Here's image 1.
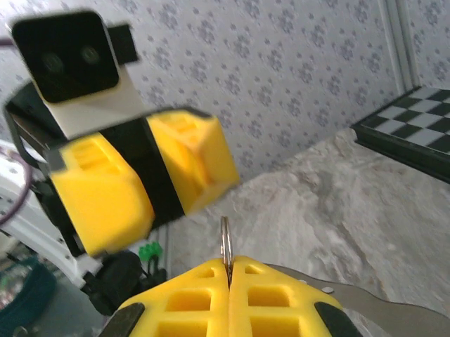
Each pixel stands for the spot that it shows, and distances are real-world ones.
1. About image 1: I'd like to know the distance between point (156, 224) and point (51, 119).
117mm
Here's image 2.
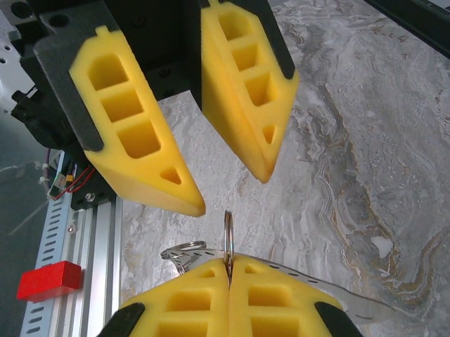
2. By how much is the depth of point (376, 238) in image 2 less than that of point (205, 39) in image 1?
340mm
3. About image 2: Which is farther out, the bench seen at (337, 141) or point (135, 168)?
the bench seen at (337, 141)
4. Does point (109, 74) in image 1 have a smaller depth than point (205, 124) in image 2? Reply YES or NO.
YES
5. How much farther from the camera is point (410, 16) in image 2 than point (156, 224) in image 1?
252mm
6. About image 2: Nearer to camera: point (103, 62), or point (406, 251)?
point (103, 62)
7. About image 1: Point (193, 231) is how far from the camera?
649mm
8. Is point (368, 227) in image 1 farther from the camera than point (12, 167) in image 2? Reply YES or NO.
NO
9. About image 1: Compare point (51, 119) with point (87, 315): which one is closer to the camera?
point (51, 119)
